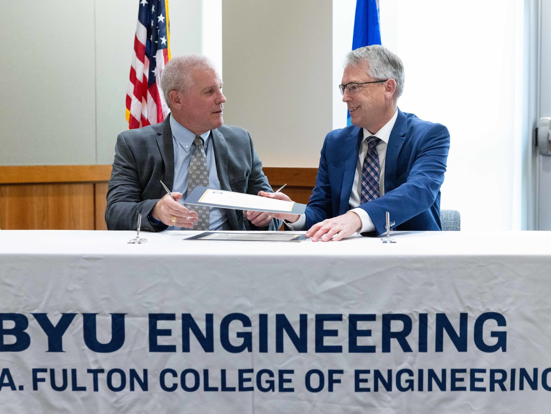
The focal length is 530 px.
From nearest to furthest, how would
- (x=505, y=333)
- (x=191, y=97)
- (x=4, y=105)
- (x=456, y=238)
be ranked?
(x=505, y=333) → (x=456, y=238) → (x=191, y=97) → (x=4, y=105)

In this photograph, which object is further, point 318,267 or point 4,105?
point 4,105

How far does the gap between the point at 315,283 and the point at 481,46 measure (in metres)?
2.85

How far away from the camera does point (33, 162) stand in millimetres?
3648

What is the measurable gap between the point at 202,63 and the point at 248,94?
1.58 meters

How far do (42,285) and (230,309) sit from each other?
1.51 feet

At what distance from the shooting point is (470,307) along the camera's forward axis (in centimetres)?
126

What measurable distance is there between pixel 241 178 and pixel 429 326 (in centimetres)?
113

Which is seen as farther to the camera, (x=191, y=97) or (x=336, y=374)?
(x=191, y=97)

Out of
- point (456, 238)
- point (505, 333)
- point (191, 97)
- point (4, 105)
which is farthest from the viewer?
point (4, 105)

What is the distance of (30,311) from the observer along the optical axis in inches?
50.4

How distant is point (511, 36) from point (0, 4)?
3.38m

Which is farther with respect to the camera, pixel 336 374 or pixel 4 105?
pixel 4 105

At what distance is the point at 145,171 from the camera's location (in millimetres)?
2062

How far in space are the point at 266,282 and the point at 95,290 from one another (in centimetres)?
42

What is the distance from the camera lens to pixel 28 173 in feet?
11.8

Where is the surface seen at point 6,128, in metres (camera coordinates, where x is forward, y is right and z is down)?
(3.54, -1.80, -0.52)

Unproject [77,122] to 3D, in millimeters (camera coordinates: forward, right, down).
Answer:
(3804, -1427, -610)

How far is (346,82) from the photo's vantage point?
2.02 metres

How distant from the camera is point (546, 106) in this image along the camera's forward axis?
350 centimetres

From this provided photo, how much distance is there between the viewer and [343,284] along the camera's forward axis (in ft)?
4.13

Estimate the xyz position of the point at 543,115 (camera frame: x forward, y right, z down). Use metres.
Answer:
(3.52, 1.78, -0.61)

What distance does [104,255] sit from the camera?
4.21 feet
